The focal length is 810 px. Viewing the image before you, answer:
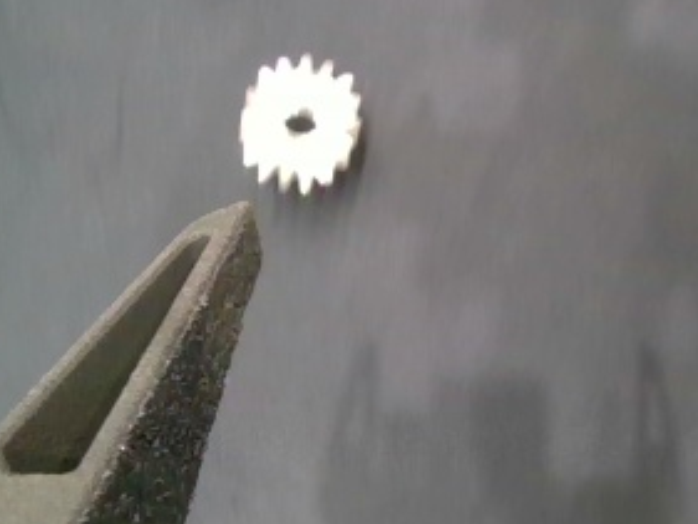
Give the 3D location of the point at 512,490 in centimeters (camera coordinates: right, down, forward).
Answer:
(6.1, 8.5, 29.3)

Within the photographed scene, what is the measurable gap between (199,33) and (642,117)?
0.177 metres

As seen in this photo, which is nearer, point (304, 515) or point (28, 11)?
point (304, 515)

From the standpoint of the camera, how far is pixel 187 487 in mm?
108

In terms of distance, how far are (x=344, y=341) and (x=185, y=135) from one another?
0.101m

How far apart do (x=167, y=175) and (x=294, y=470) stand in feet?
0.401

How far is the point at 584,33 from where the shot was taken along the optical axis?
0.312 metres

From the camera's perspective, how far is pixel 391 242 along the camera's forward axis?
0.311 metres

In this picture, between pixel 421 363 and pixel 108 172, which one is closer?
pixel 421 363

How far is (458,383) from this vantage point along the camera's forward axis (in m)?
0.301

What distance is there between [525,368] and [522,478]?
0.040 m

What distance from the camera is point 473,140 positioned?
31.2cm

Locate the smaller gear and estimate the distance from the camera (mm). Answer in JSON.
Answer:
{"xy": [301, 125], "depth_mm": 304}

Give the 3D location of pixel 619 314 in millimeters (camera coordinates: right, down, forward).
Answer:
(103, 20, 296)

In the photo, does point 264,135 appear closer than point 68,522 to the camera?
No

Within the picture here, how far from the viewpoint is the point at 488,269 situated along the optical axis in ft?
1.002

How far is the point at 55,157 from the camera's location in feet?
1.092

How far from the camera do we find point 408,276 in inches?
12.16
